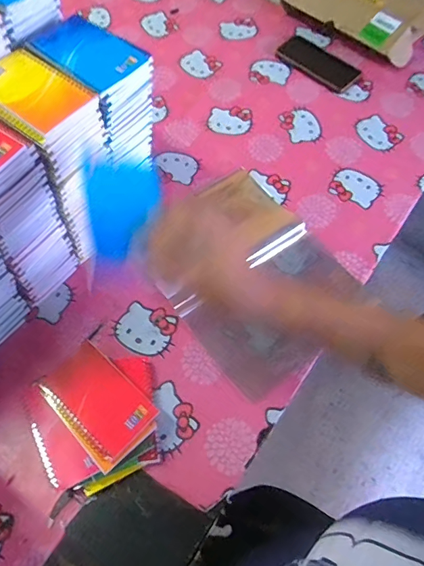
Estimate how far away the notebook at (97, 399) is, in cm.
53.3
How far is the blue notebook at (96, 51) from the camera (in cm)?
53.2
